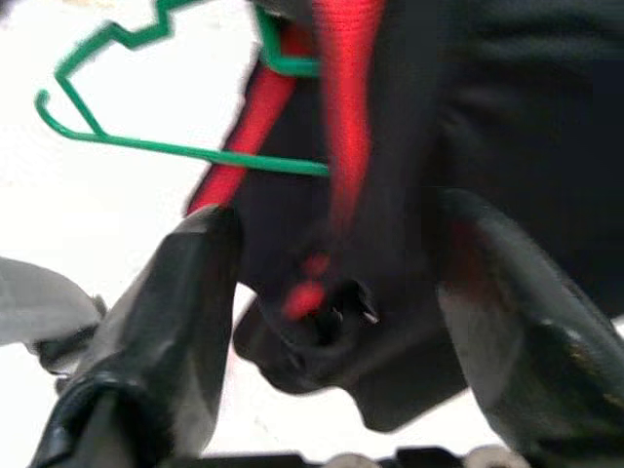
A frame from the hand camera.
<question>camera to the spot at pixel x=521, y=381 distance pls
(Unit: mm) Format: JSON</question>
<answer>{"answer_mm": 62}</answer>
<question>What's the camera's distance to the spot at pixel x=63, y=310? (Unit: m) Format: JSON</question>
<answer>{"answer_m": 0.392}</answer>
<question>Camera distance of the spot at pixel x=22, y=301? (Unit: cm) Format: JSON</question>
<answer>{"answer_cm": 35.2}</answer>
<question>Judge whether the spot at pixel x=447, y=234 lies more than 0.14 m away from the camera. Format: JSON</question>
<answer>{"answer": false}</answer>
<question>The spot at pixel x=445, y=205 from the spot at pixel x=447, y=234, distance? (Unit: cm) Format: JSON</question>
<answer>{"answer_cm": 0.7}</answer>
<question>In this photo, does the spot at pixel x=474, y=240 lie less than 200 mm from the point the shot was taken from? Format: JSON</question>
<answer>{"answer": true}</answer>
